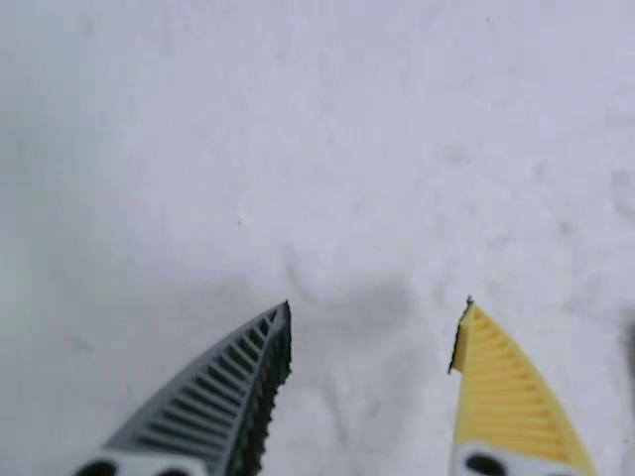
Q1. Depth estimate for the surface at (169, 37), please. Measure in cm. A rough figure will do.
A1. 16 cm

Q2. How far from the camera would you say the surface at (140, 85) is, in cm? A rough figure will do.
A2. 16 cm

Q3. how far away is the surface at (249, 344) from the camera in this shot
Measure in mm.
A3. 108 mm

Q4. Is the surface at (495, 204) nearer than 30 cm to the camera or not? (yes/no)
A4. yes

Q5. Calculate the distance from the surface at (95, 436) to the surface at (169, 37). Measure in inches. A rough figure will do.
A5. 5 in

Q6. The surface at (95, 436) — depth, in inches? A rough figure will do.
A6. 6 in

